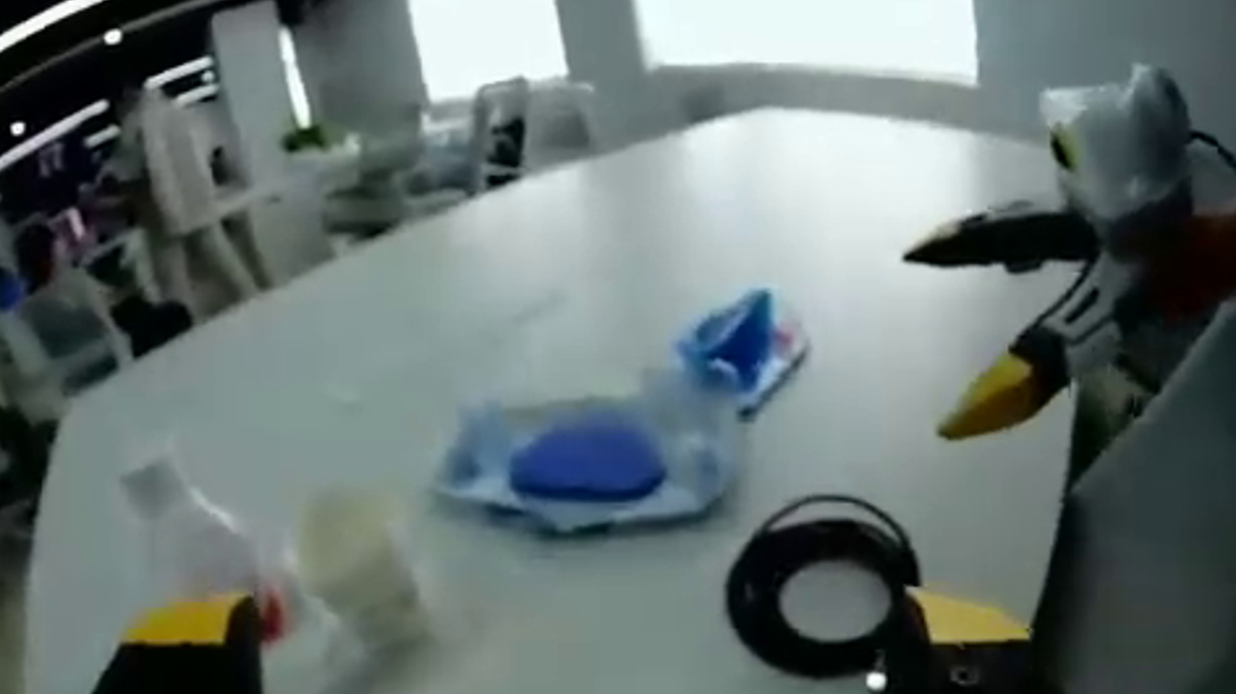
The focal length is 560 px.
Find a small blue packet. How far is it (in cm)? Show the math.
Position in the image: (574, 467)
Edges: (439, 469), (739, 437)
Apparent size = √((739 − 439)² + (469 − 437)²) = 302 px
Physical size ≈ 21.7 cm
Depth = focal length × physical size / apparent size = 560 × 21.7 / 302 = 40.2 cm
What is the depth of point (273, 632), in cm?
22.7
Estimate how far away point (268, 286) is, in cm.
278.0
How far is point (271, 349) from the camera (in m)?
0.704
